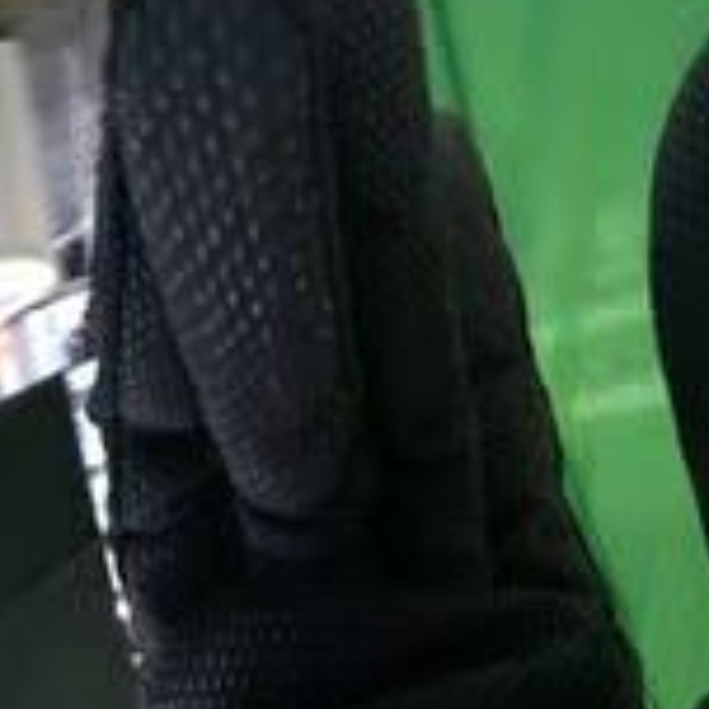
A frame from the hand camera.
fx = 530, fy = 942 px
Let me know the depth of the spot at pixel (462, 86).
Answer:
Its depth is about 127.4 cm.
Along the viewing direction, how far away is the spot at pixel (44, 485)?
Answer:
Roughly 76.7 cm.
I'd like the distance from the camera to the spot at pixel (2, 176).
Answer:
About 185.3 cm.
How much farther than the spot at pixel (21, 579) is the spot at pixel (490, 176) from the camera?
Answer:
53.1 cm.
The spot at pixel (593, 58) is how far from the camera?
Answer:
Approximately 109.1 cm.
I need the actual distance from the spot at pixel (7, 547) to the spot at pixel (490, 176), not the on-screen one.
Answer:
Around 103.2 cm.
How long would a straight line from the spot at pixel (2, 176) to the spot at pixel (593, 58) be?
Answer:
About 188.6 cm.
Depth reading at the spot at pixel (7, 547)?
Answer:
Depth: 72.6 cm.
